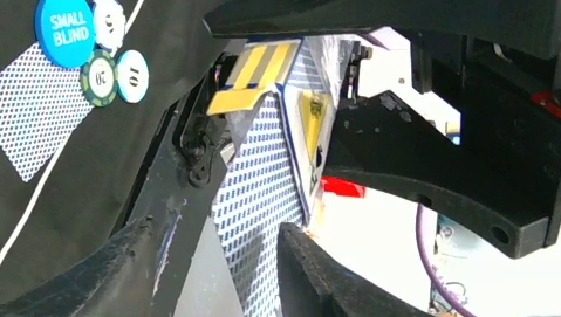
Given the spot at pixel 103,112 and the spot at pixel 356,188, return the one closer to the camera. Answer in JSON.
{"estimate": "spot at pixel 103,112"}
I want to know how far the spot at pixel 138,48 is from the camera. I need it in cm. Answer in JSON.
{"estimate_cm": 39.0}
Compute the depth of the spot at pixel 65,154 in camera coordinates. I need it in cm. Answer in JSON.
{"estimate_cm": 31.9}
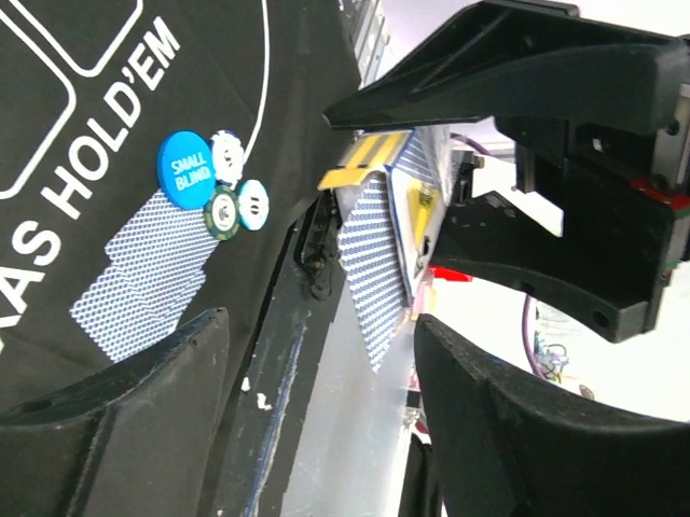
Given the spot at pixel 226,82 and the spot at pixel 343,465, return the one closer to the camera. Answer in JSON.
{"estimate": "spot at pixel 226,82"}
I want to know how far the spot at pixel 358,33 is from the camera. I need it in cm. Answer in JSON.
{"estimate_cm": 56.6}
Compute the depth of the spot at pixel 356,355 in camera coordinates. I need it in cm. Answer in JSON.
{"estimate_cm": 60.1}
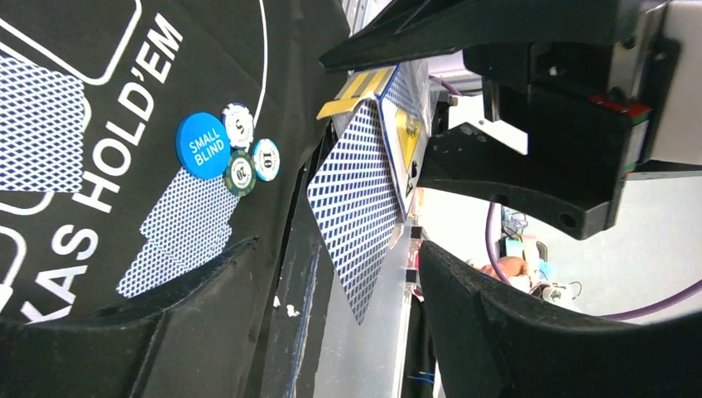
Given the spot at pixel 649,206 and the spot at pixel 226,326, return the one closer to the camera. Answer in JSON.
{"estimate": "spot at pixel 226,326"}
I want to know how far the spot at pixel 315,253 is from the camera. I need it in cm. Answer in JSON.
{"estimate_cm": 44.4}
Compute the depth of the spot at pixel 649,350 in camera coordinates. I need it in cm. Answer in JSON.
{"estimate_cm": 3.7}
